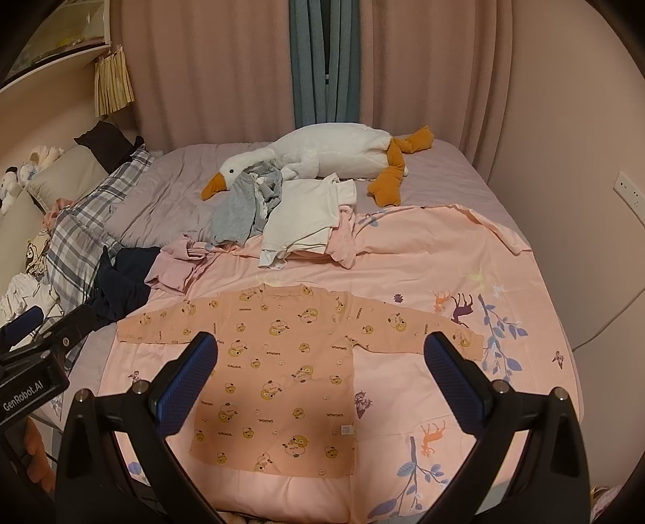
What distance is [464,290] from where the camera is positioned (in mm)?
627

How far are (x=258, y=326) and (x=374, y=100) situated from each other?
1397 mm

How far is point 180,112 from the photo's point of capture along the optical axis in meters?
1.13

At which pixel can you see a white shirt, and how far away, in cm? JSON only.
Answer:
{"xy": [302, 222], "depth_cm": 66.3}

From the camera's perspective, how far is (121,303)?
550 millimetres

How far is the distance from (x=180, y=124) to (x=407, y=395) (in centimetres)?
174.4

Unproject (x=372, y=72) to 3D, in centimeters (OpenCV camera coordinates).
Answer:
(27.5, -107.8, 106.7)

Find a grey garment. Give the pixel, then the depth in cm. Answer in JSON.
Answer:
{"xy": [236, 218], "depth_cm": 74.4}

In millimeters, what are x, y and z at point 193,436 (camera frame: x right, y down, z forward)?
(-280, 369, 384)

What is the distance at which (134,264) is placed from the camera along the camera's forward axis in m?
0.68

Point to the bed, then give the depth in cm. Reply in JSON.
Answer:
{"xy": [440, 177], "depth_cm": 95.7}

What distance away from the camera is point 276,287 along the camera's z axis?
2.173ft

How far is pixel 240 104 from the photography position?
3.833 ft

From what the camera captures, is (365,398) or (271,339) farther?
(271,339)

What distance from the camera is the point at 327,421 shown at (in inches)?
16.89

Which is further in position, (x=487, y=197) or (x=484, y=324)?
(x=487, y=197)

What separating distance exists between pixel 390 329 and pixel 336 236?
0.890 ft

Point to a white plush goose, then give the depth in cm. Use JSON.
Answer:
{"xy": [323, 155], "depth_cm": 93.3}

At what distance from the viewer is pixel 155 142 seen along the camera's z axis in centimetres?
124.0

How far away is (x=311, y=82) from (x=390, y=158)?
0.68 metres
